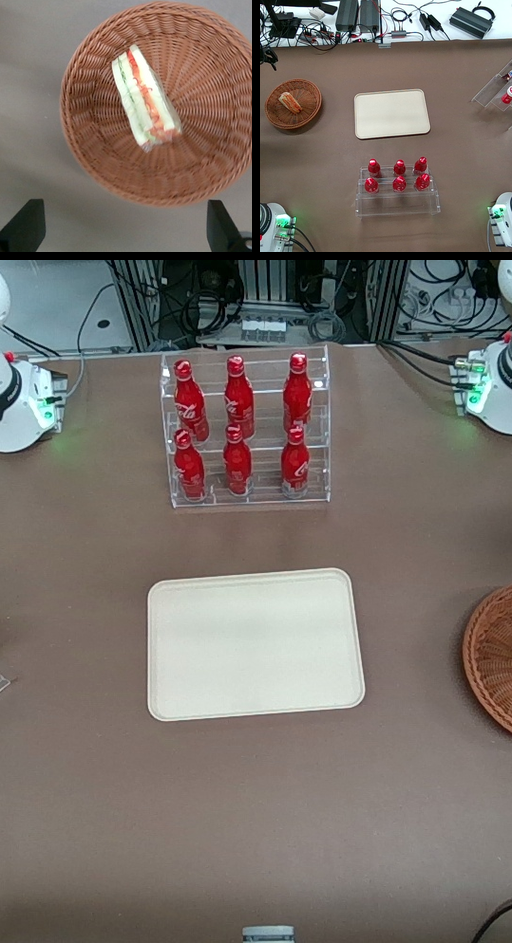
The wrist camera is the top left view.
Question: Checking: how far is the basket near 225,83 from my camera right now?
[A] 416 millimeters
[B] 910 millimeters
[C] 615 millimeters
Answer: [A]

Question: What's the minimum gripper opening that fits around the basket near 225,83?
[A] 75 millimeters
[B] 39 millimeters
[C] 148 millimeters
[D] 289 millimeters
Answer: [D]

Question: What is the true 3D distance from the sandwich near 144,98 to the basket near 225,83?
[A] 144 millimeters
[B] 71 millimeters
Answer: [A]

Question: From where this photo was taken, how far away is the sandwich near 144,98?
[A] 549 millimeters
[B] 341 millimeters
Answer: [B]

